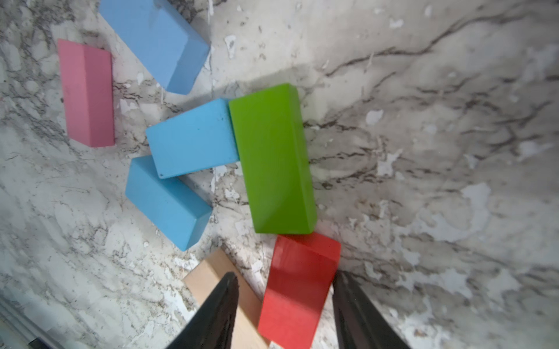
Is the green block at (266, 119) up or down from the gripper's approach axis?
up
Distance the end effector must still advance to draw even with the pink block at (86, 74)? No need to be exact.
7 cm
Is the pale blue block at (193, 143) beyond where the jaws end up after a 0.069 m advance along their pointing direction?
no
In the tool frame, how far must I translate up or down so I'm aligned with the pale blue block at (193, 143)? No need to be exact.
up: 6 cm
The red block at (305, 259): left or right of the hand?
right
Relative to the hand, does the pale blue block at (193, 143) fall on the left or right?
left
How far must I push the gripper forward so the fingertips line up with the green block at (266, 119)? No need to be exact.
2 cm
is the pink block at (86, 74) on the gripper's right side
no
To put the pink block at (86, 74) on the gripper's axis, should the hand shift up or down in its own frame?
up
